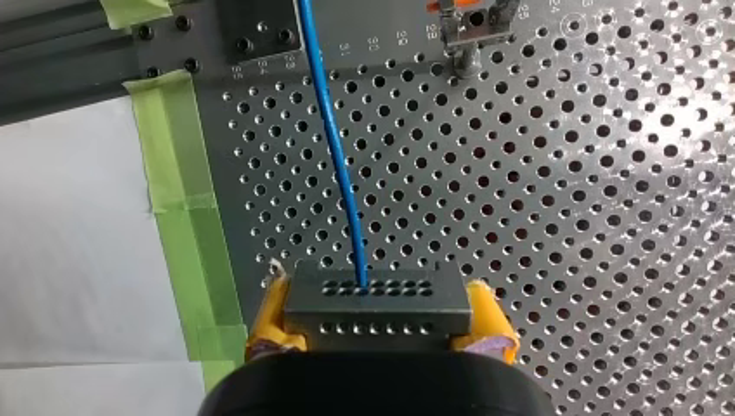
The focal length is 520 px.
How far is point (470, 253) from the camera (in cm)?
37.0
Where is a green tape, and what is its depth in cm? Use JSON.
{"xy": [163, 99], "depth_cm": 38.6}
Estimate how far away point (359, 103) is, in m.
0.366
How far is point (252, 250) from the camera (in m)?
0.393
